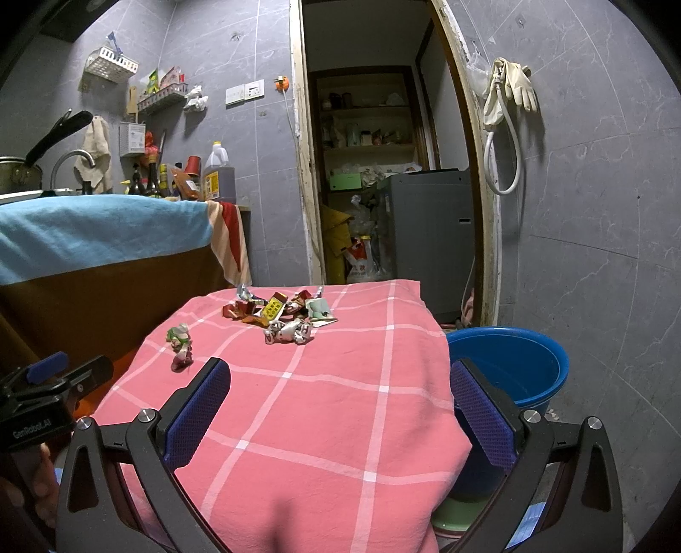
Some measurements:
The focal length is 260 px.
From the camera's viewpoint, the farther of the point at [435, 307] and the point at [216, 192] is the point at [435, 307].
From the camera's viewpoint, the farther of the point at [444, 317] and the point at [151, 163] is the point at [444, 317].
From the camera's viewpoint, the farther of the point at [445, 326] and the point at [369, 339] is the point at [445, 326].
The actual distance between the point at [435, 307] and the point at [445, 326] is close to 137mm.
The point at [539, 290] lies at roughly 756mm from the camera.
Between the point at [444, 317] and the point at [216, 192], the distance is 1275mm.
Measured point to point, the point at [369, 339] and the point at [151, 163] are 984mm apart.
